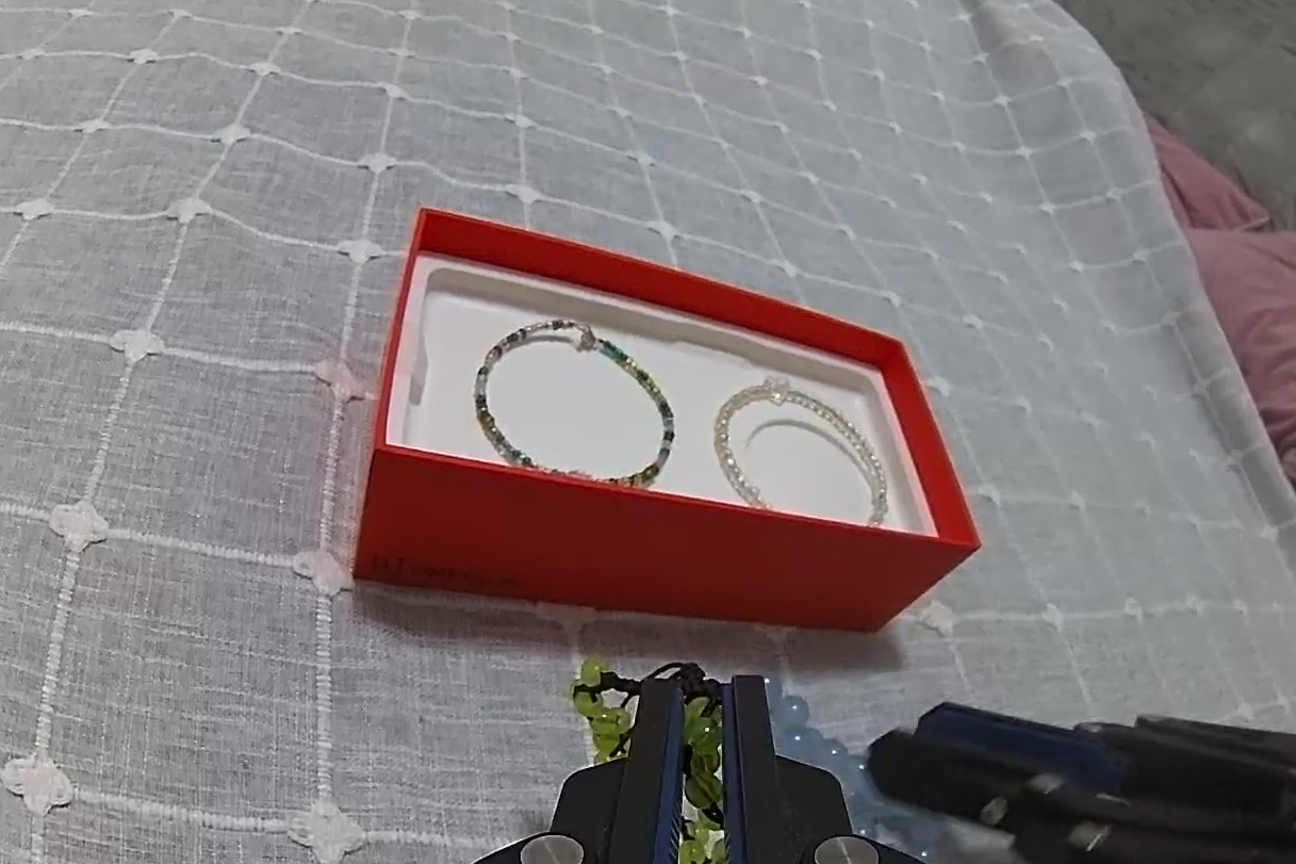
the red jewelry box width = 10.9cm
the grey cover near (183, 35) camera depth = 30.5cm
